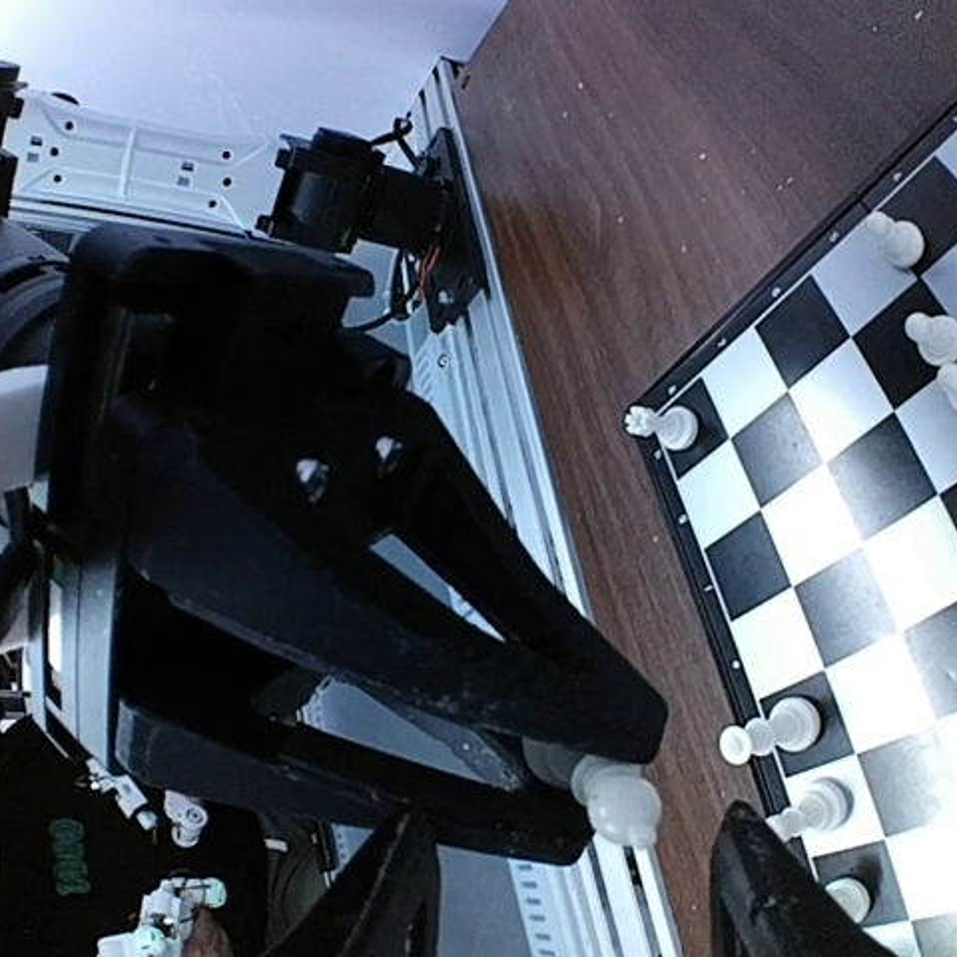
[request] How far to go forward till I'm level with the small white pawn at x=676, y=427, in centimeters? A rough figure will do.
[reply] 19 cm
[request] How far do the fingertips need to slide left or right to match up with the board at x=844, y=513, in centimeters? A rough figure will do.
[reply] right by 9 cm
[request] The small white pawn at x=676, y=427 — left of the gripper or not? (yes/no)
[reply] no
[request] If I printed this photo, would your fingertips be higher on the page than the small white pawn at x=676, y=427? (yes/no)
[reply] no
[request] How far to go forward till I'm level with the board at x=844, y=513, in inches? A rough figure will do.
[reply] 5 in
